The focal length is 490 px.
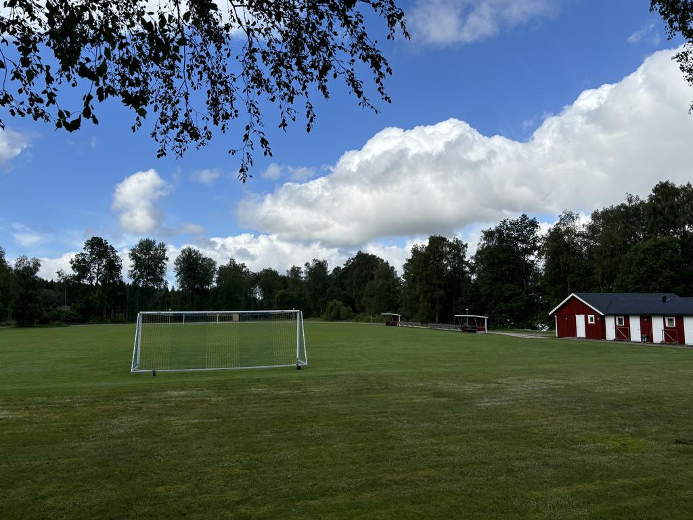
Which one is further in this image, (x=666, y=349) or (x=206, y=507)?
(x=666, y=349)

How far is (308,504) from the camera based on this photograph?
16.9 ft

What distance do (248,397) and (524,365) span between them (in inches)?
482

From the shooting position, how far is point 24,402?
10828mm

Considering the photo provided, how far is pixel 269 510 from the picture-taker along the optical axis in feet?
16.4

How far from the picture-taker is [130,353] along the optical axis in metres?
27.1

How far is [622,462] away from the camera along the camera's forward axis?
254 inches

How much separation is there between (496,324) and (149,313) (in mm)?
58758

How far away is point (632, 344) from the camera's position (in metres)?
34.4

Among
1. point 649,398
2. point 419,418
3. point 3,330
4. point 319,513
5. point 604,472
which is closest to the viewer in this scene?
point 319,513

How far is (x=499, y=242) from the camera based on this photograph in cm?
7800

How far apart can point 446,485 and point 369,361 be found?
1685cm

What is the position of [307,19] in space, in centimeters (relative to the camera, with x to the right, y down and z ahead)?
(-56, -345, 698)

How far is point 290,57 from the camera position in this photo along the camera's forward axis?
292 inches

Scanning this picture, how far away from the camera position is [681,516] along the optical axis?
481 centimetres

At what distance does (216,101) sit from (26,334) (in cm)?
5302

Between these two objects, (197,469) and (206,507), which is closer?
(206,507)

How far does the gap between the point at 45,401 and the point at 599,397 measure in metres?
12.5

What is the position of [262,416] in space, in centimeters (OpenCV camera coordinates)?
(-162, 301, 938)

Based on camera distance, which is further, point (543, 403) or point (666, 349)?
point (666, 349)

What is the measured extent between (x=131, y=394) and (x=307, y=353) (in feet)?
49.6

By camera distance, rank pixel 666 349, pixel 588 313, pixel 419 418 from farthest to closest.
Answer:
pixel 588 313, pixel 666 349, pixel 419 418

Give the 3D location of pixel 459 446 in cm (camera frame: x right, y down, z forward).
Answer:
(166, 275, 716)
